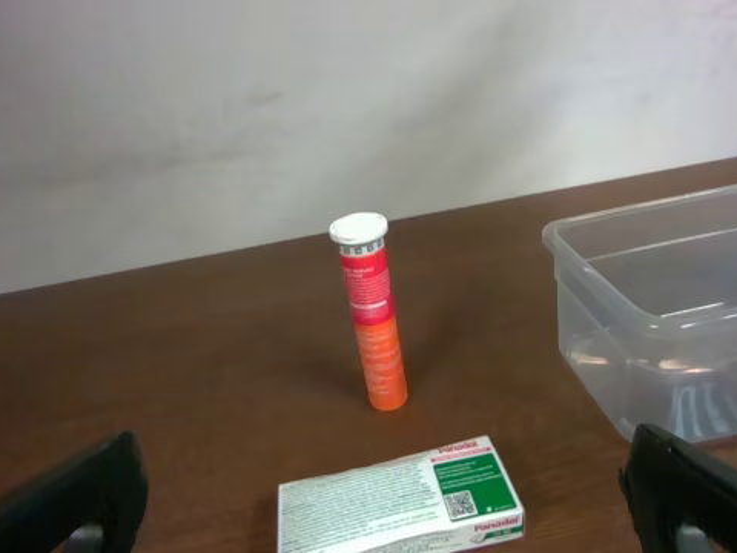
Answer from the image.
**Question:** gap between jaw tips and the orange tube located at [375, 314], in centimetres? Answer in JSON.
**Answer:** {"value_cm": 21.4}

